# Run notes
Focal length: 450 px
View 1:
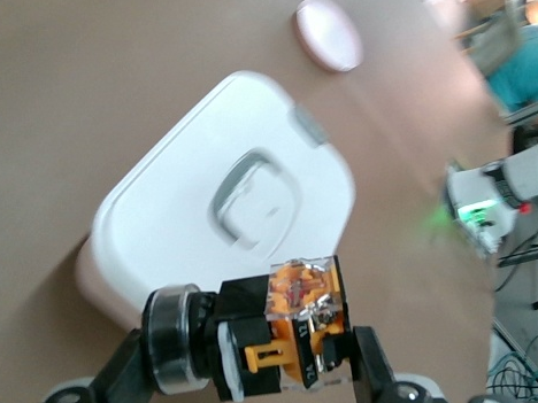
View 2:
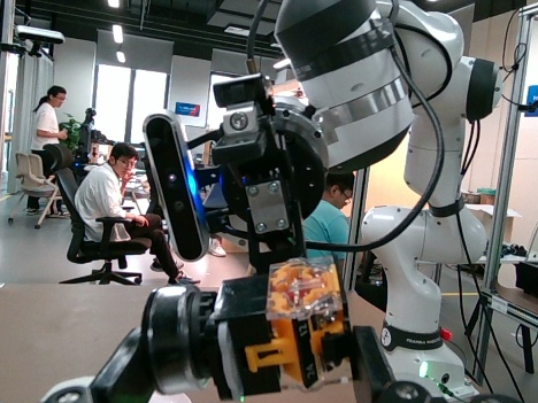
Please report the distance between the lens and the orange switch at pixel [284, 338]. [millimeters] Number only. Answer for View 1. 139
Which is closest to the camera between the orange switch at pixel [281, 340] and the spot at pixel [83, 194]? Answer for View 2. orange switch at pixel [281, 340]
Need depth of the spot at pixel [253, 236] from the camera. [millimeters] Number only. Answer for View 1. 471
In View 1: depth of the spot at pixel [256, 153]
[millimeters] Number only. 514
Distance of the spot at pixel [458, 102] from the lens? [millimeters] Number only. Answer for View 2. 606
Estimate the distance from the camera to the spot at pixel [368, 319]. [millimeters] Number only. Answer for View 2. 1363
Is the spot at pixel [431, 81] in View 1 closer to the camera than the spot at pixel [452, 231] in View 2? no
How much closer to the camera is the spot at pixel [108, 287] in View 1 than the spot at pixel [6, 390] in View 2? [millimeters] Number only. 439
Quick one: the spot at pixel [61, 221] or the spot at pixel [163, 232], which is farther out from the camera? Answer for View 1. spot at pixel [61, 221]
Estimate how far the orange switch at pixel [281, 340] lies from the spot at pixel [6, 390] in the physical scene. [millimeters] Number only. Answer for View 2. 877
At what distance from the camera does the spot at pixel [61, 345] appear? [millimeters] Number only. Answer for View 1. 469
